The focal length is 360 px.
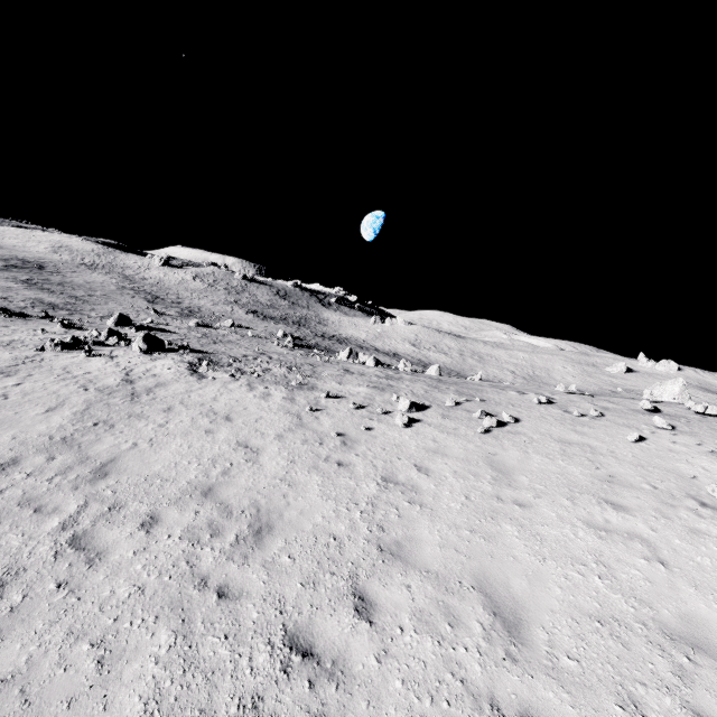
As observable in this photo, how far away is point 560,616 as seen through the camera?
5211 millimetres

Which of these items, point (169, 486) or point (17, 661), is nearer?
point (17, 661)

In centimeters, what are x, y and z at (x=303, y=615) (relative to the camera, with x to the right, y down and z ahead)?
(-77, 358, 499)

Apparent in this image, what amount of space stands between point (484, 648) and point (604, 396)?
1716 cm

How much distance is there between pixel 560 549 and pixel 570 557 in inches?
7.7

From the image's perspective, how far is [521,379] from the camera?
6088cm

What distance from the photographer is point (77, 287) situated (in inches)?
2103

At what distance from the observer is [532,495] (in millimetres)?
7930

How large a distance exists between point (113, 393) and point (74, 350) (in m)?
9.19

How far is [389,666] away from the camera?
14.5 ft

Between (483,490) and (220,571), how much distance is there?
5.64 metres

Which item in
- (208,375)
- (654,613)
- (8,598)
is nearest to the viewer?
(8,598)

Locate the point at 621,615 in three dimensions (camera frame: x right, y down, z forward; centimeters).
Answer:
(386, 378, 527)

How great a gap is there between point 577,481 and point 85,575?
391 inches

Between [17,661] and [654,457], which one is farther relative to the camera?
[654,457]

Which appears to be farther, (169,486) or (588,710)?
(169,486)

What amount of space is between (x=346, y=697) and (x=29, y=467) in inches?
319

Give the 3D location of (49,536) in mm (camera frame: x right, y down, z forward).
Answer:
(-5172, 2976, 6008)

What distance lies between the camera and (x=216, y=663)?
4.31m

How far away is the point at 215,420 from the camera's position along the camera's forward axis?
11273 millimetres

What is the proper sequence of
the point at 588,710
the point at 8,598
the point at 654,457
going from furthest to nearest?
the point at 654,457 → the point at 8,598 → the point at 588,710

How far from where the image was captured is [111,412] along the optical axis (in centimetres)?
1107

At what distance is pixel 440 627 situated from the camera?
4.95 meters
